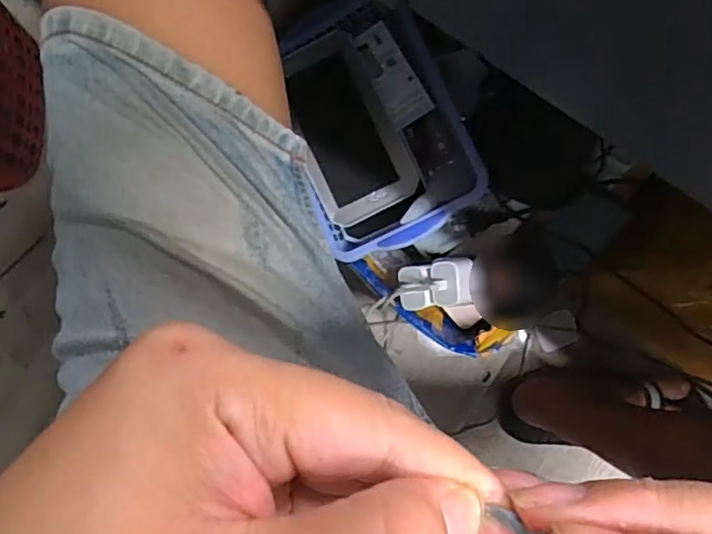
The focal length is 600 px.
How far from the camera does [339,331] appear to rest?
338 mm

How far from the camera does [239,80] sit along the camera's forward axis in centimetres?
31.0

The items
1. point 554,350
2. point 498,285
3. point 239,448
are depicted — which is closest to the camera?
point 239,448

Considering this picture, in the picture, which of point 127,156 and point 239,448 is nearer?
point 239,448

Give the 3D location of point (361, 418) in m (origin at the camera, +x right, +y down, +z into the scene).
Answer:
(0.001, 0.033, 0.130)

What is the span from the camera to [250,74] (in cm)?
31.6

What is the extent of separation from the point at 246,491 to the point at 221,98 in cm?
22.6

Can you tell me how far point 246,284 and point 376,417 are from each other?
190 millimetres

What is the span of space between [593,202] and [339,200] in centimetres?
24.9

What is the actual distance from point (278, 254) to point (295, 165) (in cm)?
5.9

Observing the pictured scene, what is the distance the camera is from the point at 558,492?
135 mm

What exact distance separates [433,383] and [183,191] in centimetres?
63.4

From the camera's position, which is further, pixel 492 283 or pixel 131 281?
pixel 492 283

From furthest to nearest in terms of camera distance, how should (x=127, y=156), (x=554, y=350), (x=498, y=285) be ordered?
(x=554, y=350) → (x=498, y=285) → (x=127, y=156)

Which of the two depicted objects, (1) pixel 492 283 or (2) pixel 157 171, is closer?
(2) pixel 157 171

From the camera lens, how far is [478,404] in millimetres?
858

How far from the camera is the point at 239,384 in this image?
122mm

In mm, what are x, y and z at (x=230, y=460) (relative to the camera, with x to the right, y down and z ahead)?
(-25, 38, 119)

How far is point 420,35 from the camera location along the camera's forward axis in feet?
1.873

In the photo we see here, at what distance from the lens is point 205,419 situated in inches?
4.61

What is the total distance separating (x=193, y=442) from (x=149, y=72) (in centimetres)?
22.5

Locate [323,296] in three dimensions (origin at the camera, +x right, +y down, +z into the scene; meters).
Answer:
(-0.018, 0.017, 0.335)

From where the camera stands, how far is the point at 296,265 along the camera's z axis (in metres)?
0.327
